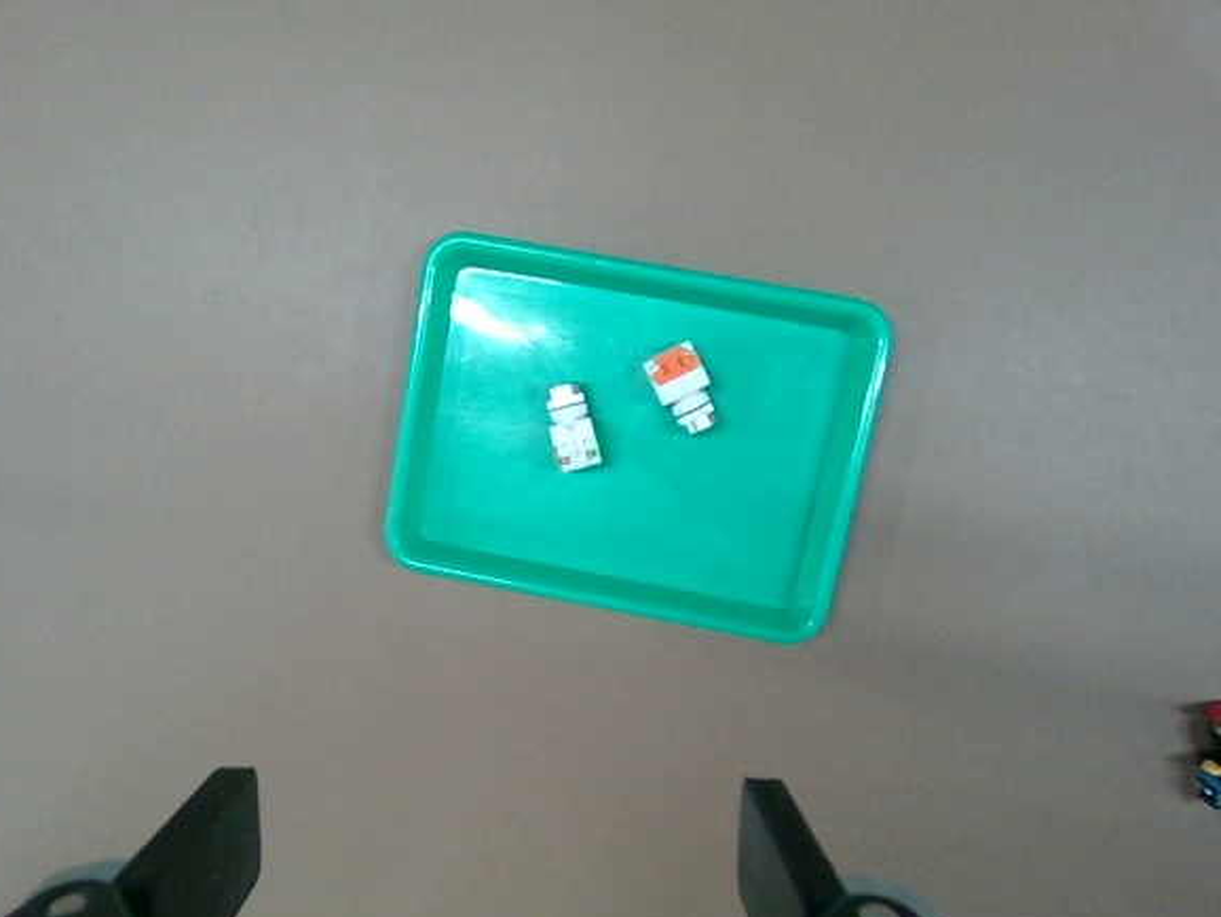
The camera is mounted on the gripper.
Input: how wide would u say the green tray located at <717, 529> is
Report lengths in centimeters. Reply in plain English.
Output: The true width of the green tray located at <717, 529> is 33.6cm.
